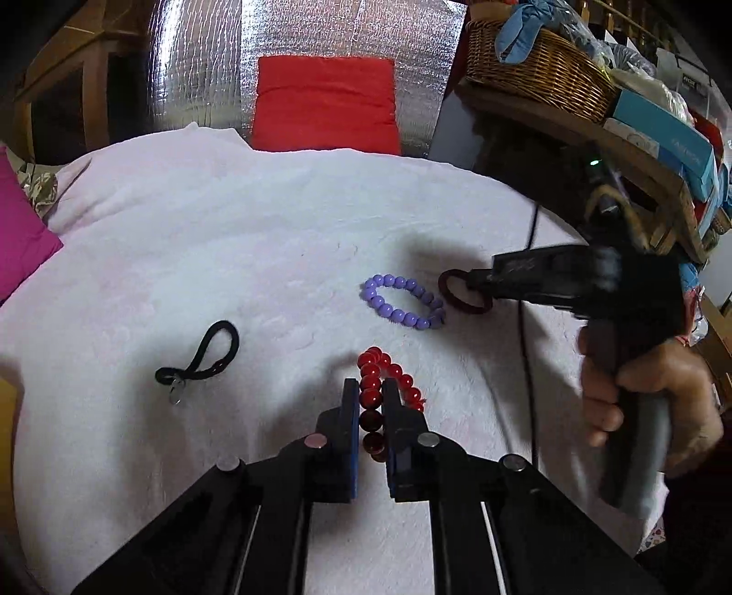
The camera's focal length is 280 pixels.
Pick the farther one: the surface at (454, 257) or the surface at (302, 500).
A) the surface at (302, 500)
B) the surface at (454, 257)
B) the surface at (454, 257)
Pick the farther one: the surface at (510, 330) or the surface at (218, 368).
A) the surface at (218, 368)
B) the surface at (510, 330)
B) the surface at (510, 330)
Pick the farther one: the surface at (290, 323) or the surface at (164, 252).
A) the surface at (290, 323)
B) the surface at (164, 252)
B) the surface at (164, 252)
How far would I have to move to get from the surface at (510, 330) to the surface at (164, 252) in a straight line?
A) 16.0 cm
B) 32.9 cm
C) 7.8 cm
D) 3.8 cm
B) 32.9 cm
Is the surface at (561, 322) more distant from the camera than 50 cm?
A) No
B) Yes
A) No
